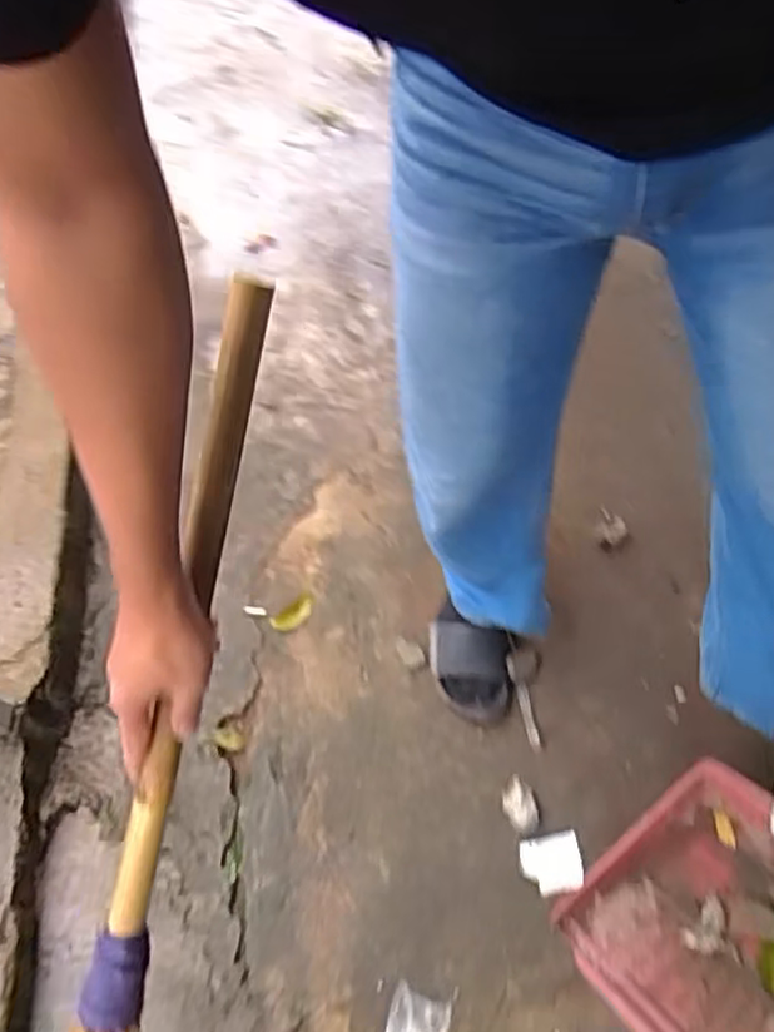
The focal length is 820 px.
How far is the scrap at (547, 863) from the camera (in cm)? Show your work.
Edges: (520, 870), (582, 856)
Physical size ~ 8.2 cm
Size in the image = sqrt((582 - 520)**2 + (870 - 856)**2) = 64 px
Depth = focal length * physical size / size in the image = 820 * 8.2 / 64 = 105.1 cm
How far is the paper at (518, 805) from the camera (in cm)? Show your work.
Edges: (508, 782), (536, 830)
Physical size ~ 7.4 cm
Size in the image = sqrt((536 - 508)**2 + (830 - 782)**2) = 56 px
Depth = focal length * physical size / size in the image = 820 * 7.4 / 56 = 108.4 cm
